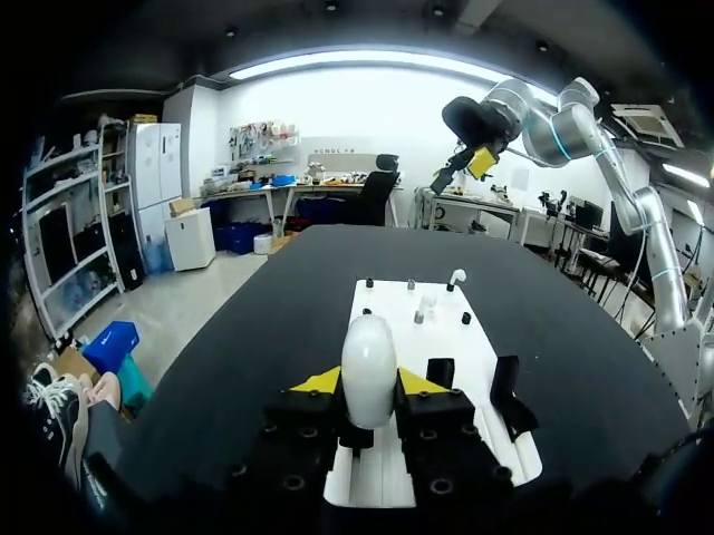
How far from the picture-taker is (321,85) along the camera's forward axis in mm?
2286

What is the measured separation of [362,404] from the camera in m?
0.086

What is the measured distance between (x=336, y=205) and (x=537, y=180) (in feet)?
9.269

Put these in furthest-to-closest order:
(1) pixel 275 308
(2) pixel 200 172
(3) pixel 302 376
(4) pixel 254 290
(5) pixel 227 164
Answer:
(5) pixel 227 164
(2) pixel 200 172
(4) pixel 254 290
(1) pixel 275 308
(3) pixel 302 376

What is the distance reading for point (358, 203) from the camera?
202.6 cm

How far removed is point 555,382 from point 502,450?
11.8cm

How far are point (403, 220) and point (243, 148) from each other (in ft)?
8.434

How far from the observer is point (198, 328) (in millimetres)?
1267

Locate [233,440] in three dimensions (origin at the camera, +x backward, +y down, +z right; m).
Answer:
(-0.127, 0.124, -0.108)

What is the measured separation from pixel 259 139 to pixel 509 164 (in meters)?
3.476

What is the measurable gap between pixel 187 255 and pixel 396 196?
2.612 meters

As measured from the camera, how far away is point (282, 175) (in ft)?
8.472

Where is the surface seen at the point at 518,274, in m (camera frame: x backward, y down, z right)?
(-0.435, -0.013, 0.309)

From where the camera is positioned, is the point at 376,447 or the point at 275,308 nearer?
the point at 376,447

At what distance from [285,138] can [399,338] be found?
130.00 inches

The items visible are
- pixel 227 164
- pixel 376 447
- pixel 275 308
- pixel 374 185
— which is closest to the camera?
pixel 376 447

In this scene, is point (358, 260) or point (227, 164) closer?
point (358, 260)

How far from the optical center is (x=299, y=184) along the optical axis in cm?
242.6

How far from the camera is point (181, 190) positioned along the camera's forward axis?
229.7 cm

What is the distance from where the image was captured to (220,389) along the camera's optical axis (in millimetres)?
168

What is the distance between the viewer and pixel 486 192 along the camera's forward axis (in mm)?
2404

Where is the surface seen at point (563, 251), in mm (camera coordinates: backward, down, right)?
(-2125, -352, 2283)

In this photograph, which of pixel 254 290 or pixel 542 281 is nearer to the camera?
pixel 254 290
